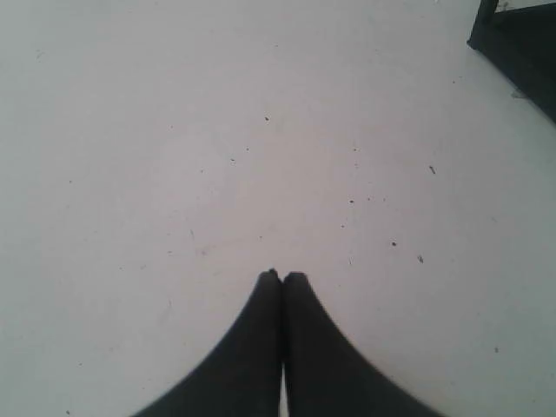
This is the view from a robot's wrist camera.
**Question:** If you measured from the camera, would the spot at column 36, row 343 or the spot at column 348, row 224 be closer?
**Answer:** spot at column 36, row 343

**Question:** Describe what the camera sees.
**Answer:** A pale, whitish surface fills most of the view, with small dark specks scattered across it. A dark pointed shape, split down the middle, comes in from the bottom edge and is probably the gripper. Part of a dark object shows in the top right corner.

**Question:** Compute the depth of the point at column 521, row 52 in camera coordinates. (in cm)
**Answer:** 38.1

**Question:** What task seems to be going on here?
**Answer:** It isn't clear, as the gripper just seems to be over a pale, speckled surface with nothing plainly being handled.

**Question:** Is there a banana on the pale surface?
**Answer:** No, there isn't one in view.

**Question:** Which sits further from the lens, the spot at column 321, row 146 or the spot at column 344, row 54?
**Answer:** spot at column 344, row 54

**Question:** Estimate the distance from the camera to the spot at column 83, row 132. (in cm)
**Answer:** 36.9

